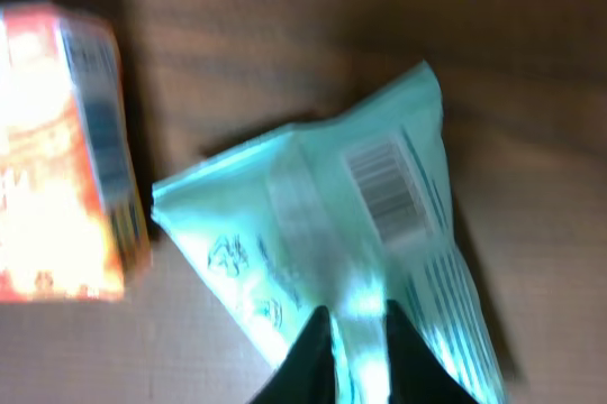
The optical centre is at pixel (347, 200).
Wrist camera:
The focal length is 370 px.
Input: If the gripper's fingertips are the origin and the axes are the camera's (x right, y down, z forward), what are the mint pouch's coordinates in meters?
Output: -0.011, -0.029, 0.008
